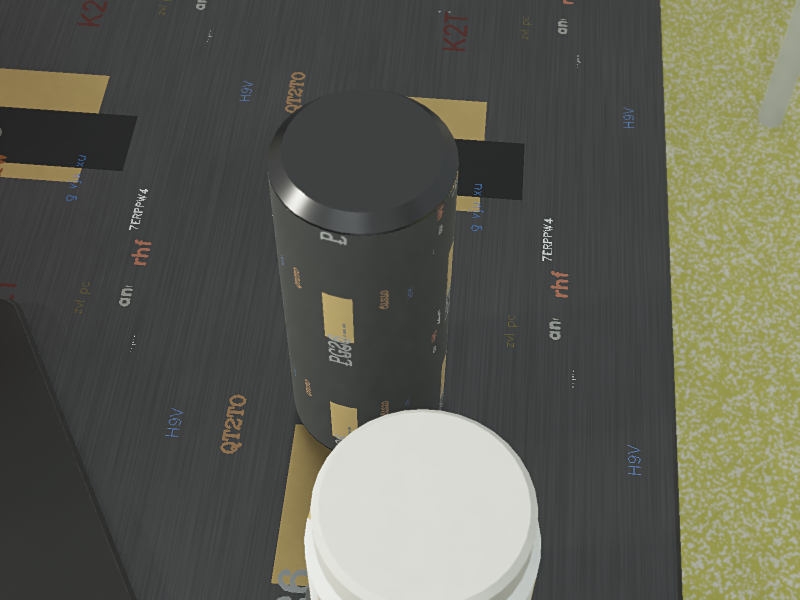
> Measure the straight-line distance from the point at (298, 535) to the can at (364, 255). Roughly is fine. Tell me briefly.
Estimated: 13cm.
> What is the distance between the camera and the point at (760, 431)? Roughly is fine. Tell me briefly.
123cm, roughly.
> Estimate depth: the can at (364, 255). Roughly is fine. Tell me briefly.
35cm.
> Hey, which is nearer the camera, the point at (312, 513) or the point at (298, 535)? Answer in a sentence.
That's the point at (312, 513).
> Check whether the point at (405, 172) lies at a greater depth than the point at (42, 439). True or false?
False
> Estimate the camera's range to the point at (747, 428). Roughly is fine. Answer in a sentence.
The depth is 123cm.
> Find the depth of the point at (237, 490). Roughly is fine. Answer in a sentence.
I'd say 44cm.
